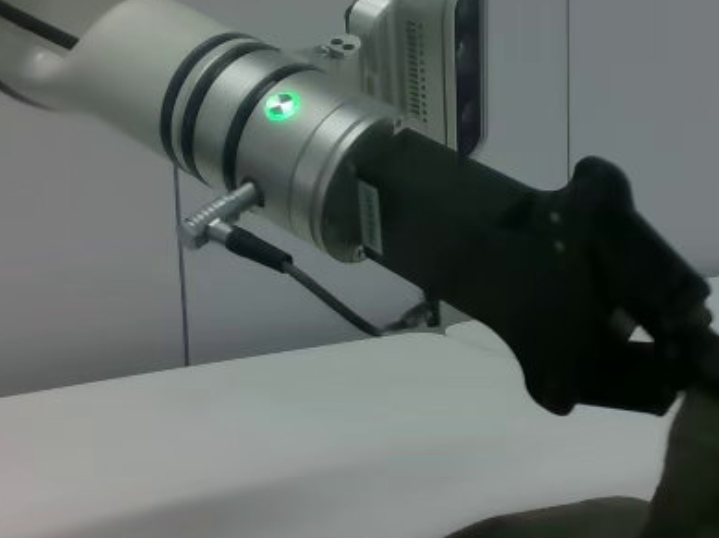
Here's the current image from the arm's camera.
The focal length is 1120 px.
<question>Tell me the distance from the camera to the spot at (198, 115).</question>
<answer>0.444 m.</answer>
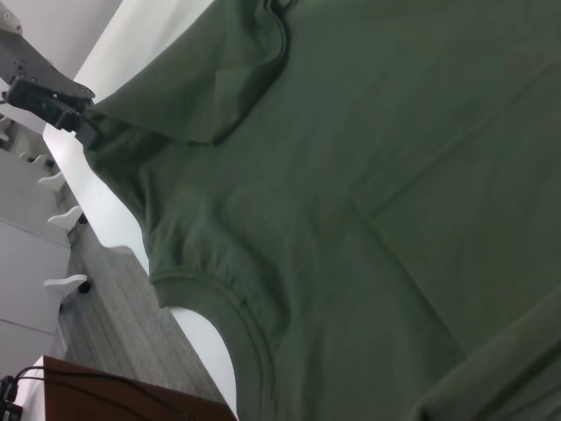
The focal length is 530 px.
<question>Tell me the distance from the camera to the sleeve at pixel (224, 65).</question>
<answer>0.454 m.</answer>
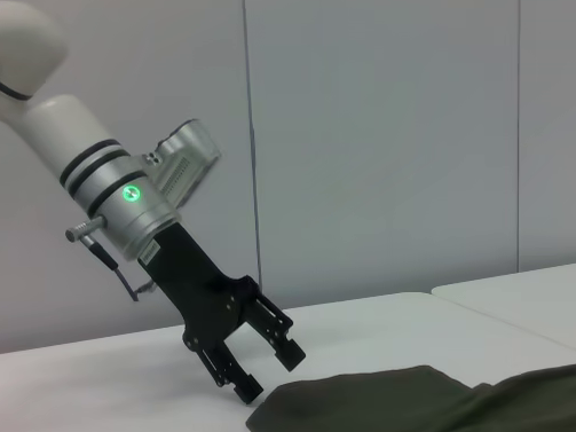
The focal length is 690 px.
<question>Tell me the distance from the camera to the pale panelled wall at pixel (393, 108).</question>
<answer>0.923 m.</answer>
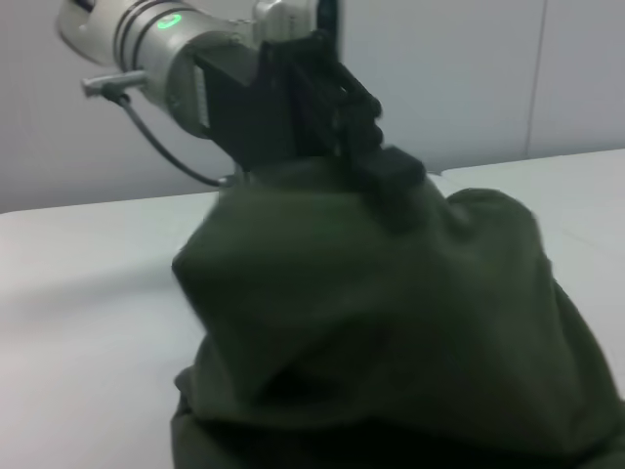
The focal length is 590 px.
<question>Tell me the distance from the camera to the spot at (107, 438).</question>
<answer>0.333 m.</answer>
